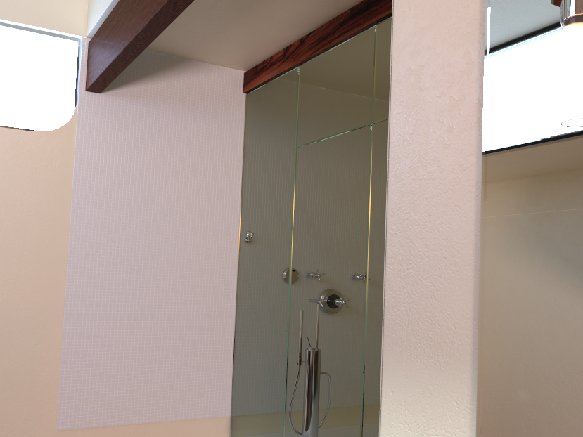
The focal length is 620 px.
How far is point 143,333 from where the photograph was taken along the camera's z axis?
12.0ft

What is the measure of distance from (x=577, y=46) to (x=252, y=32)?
2996mm

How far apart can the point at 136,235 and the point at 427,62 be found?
9.42 ft

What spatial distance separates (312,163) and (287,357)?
1.07 metres

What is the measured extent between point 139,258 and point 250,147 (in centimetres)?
100

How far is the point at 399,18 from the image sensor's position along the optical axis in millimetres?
1169

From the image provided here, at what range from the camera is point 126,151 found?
371 cm

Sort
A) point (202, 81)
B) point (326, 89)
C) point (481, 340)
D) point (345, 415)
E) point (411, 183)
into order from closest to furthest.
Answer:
point (481, 340), point (411, 183), point (345, 415), point (326, 89), point (202, 81)

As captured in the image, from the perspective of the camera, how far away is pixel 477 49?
0.99 m

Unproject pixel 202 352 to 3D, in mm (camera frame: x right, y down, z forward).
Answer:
(-557, 841, 3862)

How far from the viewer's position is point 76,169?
3.54m

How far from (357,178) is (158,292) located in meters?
1.49

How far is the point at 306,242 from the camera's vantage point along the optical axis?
3323 millimetres

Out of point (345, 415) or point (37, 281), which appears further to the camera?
point (37, 281)

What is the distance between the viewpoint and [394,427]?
3.51 ft

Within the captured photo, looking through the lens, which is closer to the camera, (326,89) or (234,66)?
(326,89)

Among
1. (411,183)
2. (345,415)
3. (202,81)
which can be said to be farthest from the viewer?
(202,81)

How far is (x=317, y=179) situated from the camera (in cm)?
329

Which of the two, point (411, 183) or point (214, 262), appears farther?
point (214, 262)

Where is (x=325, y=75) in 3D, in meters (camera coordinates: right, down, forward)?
(0.18, -0.75, 3.34)

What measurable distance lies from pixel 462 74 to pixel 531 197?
261mm

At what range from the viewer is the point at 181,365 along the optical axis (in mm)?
3787

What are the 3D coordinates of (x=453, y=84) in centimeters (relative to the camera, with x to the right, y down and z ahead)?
(26, -22, 103)
